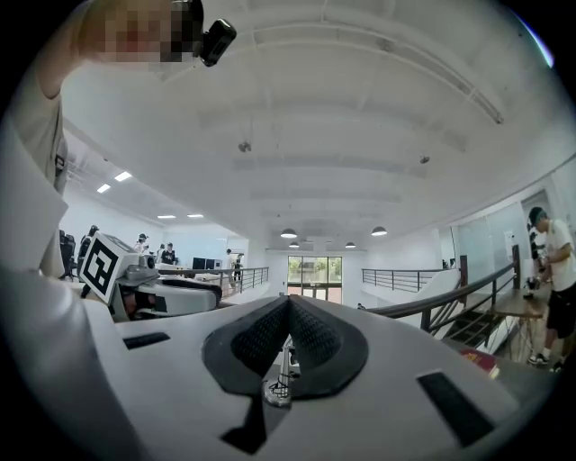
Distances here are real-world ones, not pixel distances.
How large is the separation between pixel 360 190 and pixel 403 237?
271.0 centimetres

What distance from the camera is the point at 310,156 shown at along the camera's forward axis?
3039 mm

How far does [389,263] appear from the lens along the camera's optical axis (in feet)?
17.468

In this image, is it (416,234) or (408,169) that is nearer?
(408,169)

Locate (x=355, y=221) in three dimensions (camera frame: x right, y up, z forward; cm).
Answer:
(325.4, 40.9, 623.8)

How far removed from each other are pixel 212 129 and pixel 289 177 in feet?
7.758

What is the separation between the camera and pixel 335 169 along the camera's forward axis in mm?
3414

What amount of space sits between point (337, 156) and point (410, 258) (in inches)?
177.99

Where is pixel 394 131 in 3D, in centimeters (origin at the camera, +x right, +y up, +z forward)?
(211.8, 196.4, 196.5)

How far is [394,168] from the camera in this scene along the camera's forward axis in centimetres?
300.2

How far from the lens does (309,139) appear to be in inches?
99.67

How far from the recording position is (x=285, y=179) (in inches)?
155.59

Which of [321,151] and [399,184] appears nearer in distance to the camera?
[321,151]

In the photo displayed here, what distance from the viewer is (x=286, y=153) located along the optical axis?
2.973m

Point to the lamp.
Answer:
(277, 383)

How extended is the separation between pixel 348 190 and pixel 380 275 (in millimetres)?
4663

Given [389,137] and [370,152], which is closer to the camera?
[389,137]

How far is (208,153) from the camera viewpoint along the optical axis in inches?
104.00
